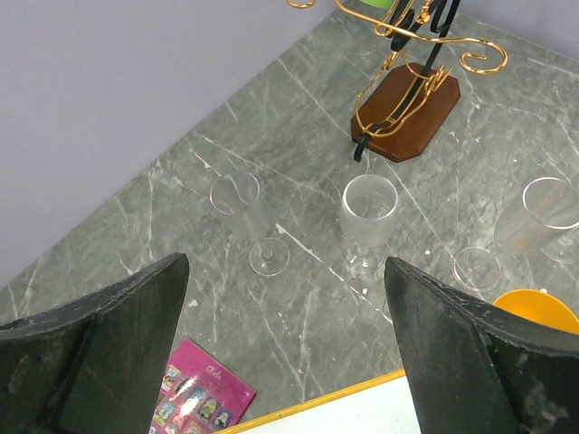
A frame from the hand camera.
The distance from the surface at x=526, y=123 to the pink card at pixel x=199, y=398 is sixty-eight centimetres.
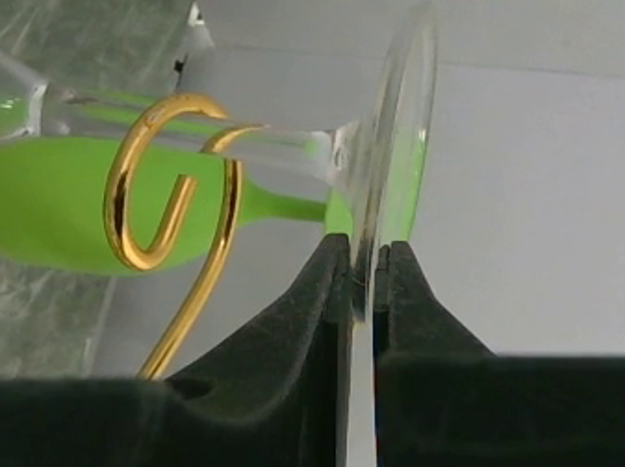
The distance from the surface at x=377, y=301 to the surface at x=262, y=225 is forty-five centimetres.
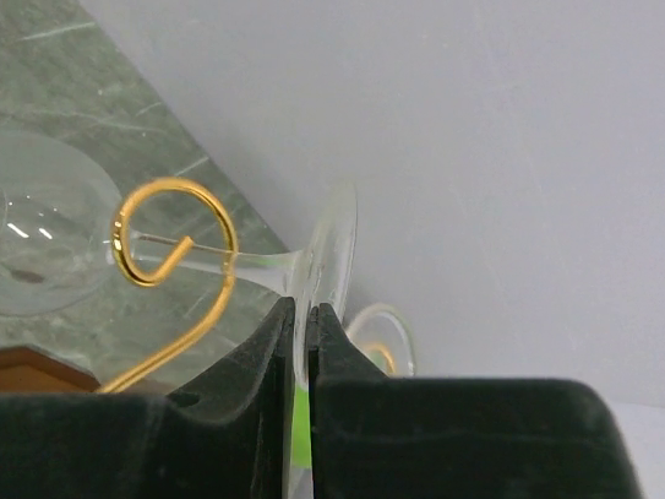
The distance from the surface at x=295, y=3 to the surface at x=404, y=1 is eight centimetres.
